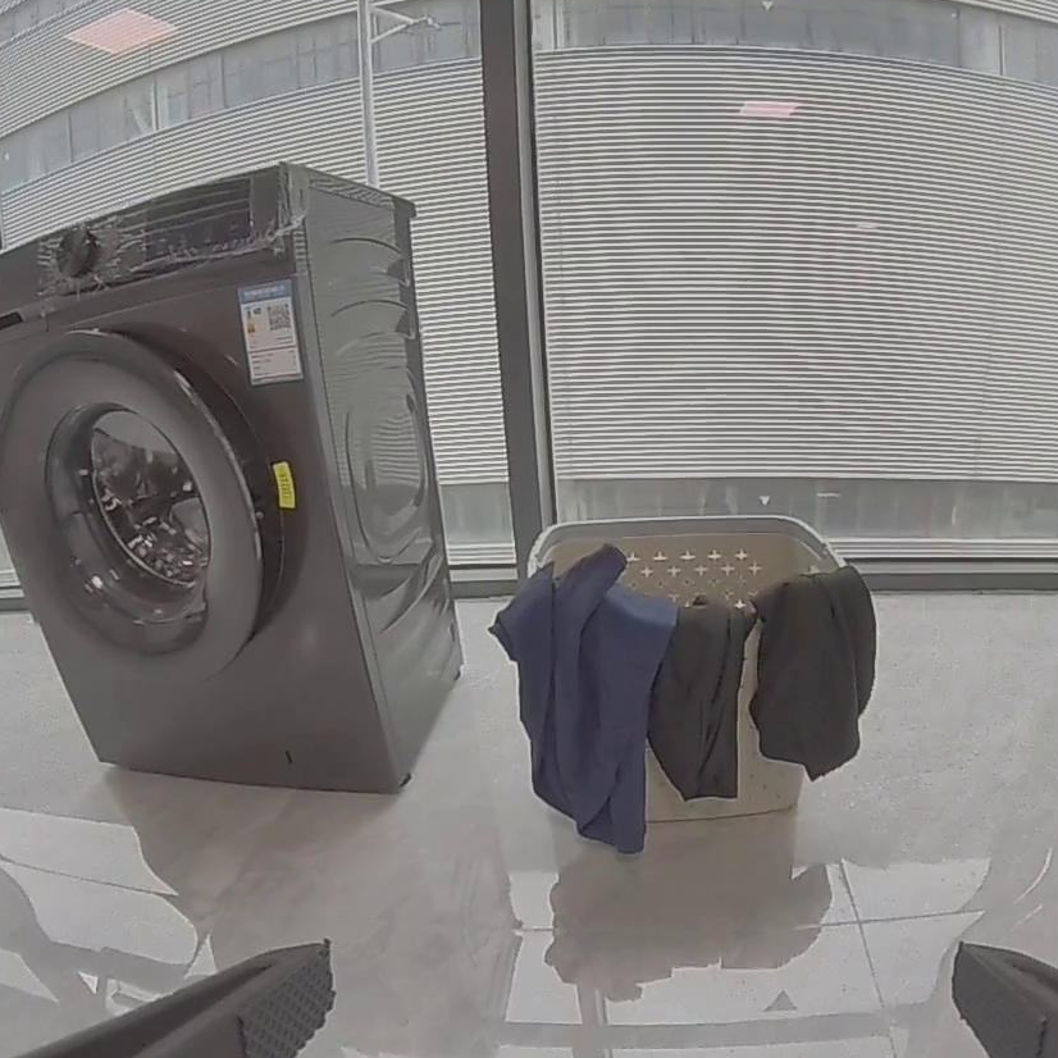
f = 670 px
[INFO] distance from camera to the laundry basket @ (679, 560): 96.5 cm
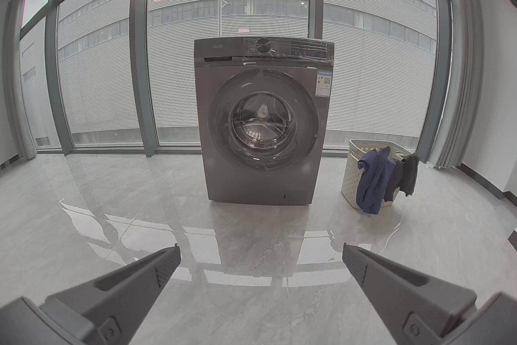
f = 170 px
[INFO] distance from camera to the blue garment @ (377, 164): 73.1 cm
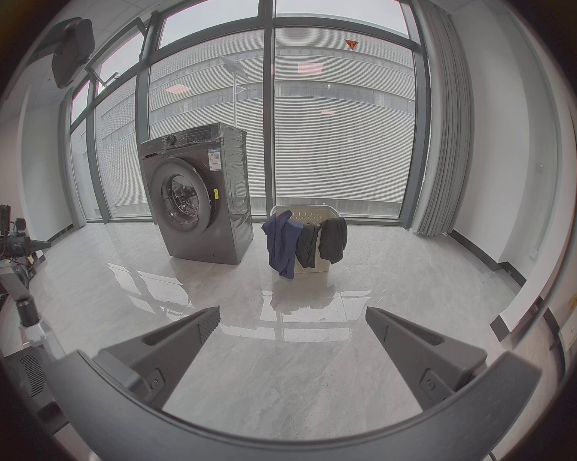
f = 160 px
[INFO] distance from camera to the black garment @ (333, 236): 75.5 cm
